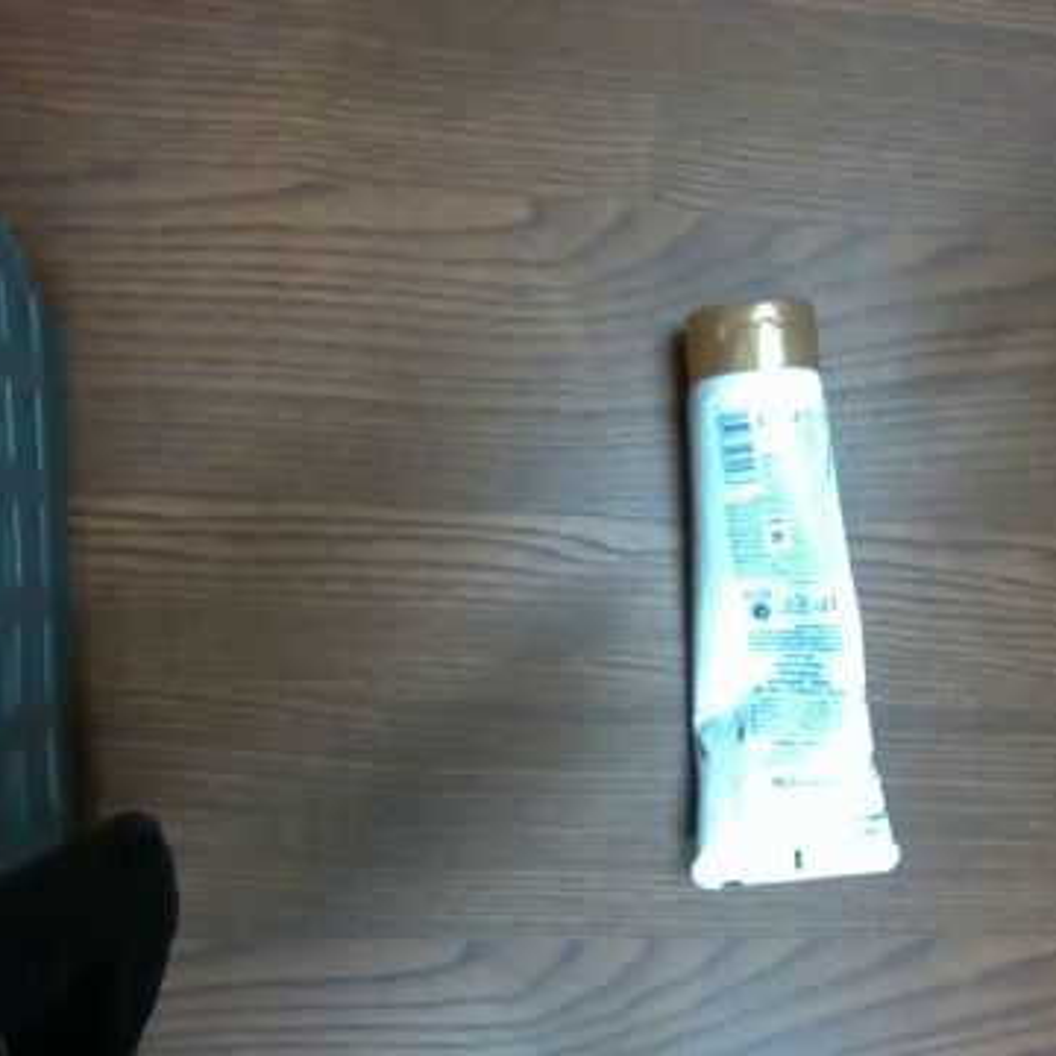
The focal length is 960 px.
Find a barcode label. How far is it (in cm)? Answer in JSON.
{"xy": [734, 423], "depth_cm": 33.0}
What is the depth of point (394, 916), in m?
0.35
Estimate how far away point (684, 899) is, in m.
0.37
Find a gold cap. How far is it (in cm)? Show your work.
Location: (755, 335)
Endpoints: (688, 344), (817, 331)
Apparent size = sqrt((817 - 688)**2 + (344 - 331)**2) = 130 px
Real size ~ 4.6 cm
Depth = focal length * real size / apparent size = 960 * 4.6 / 130 = 34.0 cm
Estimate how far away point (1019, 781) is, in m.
0.38
